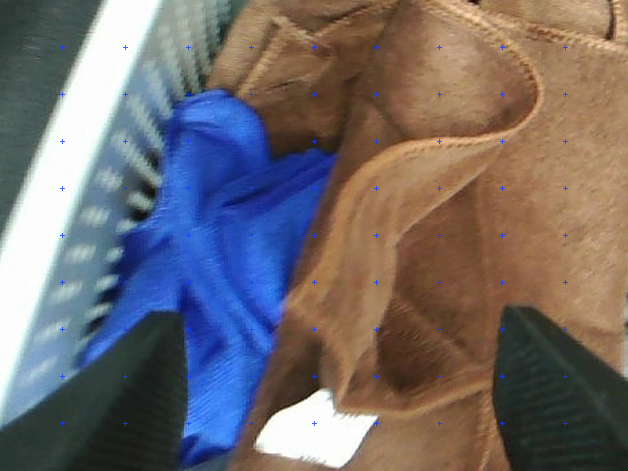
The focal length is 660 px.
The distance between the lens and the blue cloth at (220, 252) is 22.1 cm.
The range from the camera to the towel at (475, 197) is 25.3 cm.
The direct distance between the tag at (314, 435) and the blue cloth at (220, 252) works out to 6.5 cm.
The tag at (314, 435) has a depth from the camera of 20.0 cm.
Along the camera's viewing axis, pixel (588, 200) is 25.2 cm out.
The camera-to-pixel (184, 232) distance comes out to 22.3 cm.
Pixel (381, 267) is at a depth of 18.9 cm.
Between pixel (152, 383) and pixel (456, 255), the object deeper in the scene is pixel (456, 255).
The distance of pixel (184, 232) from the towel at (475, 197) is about 11.0 cm.
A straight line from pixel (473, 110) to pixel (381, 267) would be 6.8 cm long.
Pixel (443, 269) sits 22.8 cm from the camera.
